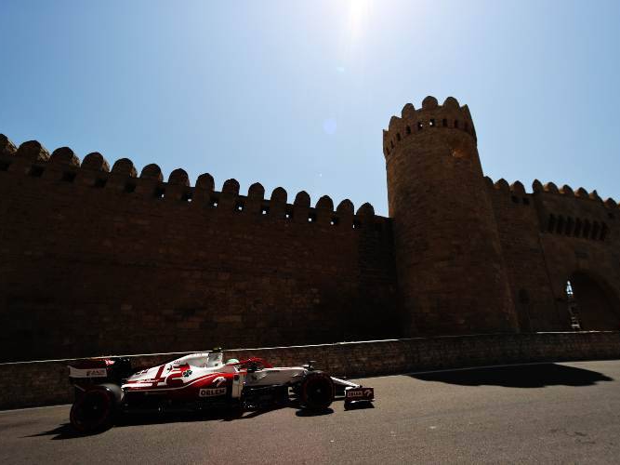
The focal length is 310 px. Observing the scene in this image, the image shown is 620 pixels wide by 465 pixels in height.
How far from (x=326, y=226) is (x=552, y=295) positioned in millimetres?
11294

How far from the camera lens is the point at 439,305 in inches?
412

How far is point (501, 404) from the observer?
15.1ft

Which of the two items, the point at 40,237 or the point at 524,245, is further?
the point at 524,245

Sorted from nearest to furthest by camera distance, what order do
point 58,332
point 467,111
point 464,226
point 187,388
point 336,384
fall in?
point 187,388 < point 336,384 < point 58,332 < point 464,226 < point 467,111

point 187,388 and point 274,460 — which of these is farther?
point 187,388

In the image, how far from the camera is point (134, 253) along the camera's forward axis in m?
9.87

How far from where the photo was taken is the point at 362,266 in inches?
493

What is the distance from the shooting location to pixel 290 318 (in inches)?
426

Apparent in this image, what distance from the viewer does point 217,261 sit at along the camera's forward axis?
10.7 m

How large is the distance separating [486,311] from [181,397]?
9.44 metres

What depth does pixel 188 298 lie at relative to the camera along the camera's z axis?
9.90m

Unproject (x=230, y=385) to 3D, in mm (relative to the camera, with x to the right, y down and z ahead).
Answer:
(-1176, 2284, 4681)

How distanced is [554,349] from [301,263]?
8238 mm

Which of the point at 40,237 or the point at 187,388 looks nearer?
the point at 187,388

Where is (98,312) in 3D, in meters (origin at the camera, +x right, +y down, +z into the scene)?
(-6.00, 2.29, 8.96)

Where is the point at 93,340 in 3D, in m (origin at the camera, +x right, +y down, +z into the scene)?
(-5.97, 2.99, 8.69)

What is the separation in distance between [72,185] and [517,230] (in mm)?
18430

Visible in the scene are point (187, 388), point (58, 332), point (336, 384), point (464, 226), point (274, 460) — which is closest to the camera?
point (274, 460)

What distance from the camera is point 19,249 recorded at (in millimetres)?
8834

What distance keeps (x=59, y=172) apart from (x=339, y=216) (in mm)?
9787

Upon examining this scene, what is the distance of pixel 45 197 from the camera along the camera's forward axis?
31.4 feet

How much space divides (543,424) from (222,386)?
4162 mm
